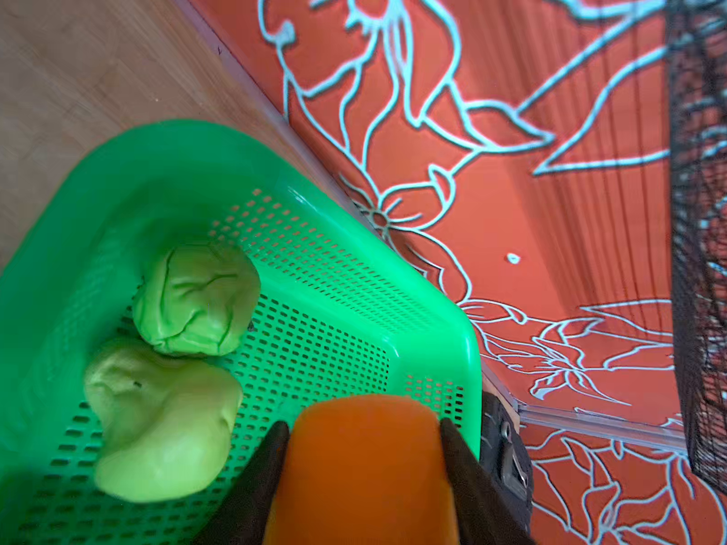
Which half of a mirrored copy of this photo contains the yellow-green fruit at (166, 403), right or left?
Right
Someone directly in front of the camera, looking back at it, wants to face the yellow-green fruit at (166, 403). Should they turn left or right?
Right
